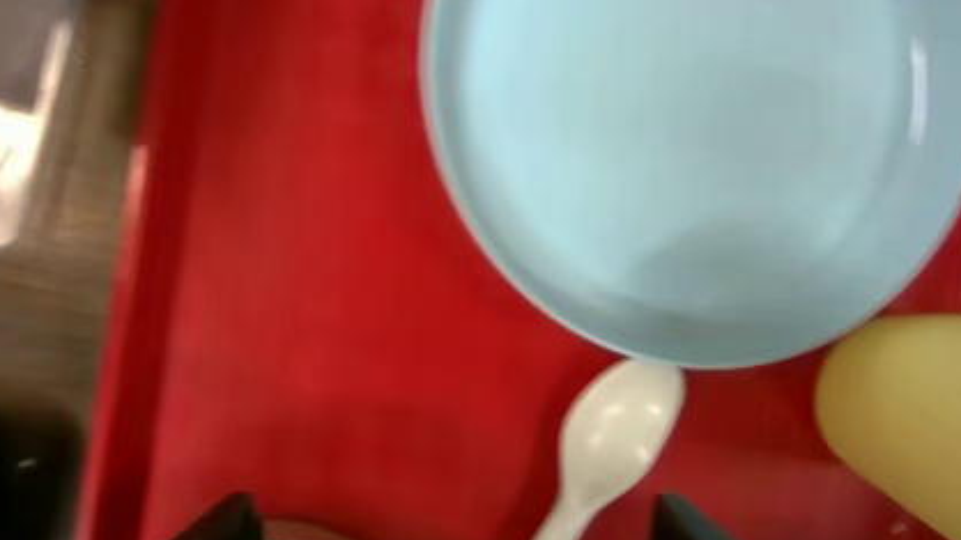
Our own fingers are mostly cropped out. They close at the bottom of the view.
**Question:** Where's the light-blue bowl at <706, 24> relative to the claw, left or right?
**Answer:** right

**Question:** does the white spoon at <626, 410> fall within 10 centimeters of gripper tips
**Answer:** nope

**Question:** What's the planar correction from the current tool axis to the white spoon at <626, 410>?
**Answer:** right 5.4 centimeters, then down 7.5 centimeters

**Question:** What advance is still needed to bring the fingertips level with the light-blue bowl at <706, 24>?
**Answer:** 18.4 centimeters

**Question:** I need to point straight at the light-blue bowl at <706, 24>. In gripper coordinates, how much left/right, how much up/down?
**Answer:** right 8.1 centimeters, then up 3.6 centimeters

